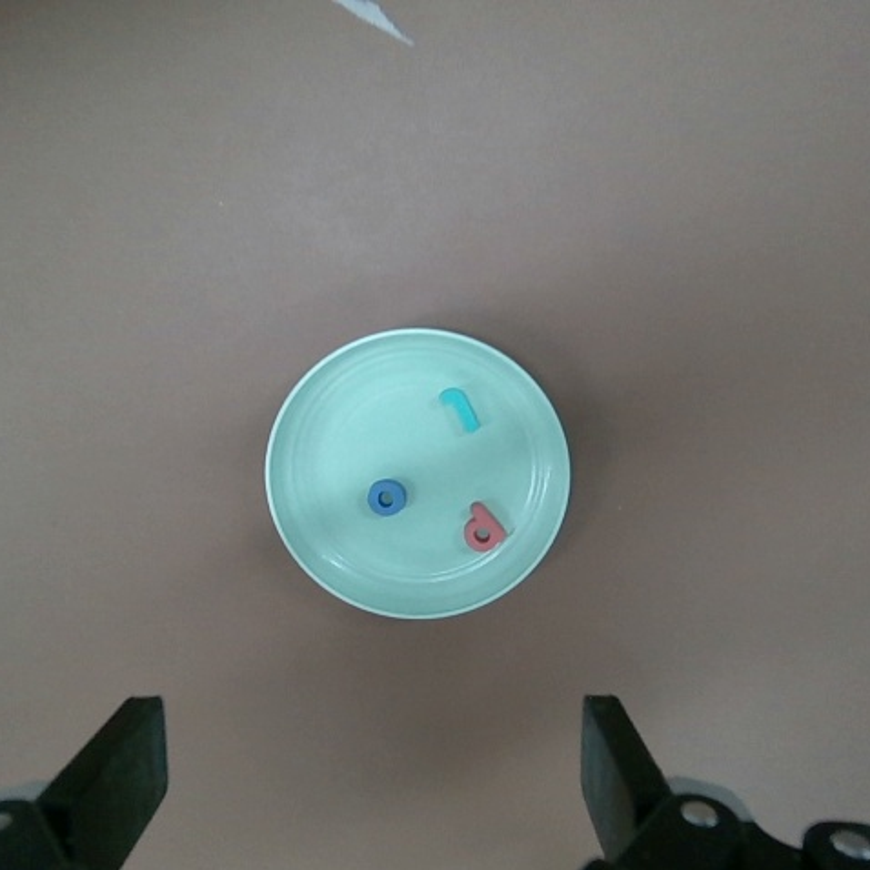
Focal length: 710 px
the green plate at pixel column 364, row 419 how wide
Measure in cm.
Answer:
That'd be about 19.6 cm.
